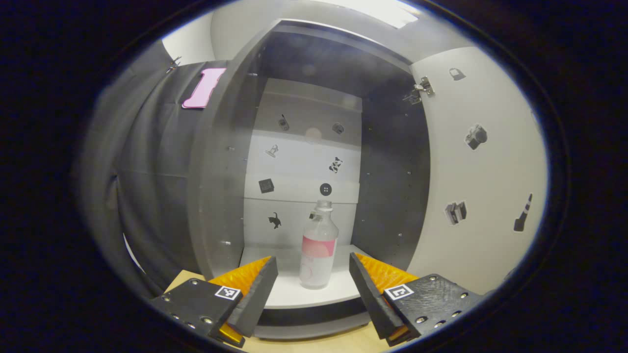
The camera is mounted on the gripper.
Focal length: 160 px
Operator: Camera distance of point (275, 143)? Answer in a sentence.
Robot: Its depth is about 440mm.
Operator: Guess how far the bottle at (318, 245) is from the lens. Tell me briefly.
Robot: Maybe 231mm.
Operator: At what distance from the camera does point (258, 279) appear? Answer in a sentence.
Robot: It's roughly 95mm from the lens.
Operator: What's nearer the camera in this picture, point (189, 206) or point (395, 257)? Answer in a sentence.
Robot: That would be point (189, 206).
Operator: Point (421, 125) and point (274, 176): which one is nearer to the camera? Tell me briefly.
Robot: Point (421, 125), I think.
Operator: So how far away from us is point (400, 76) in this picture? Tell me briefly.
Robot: Somewhere near 277mm.
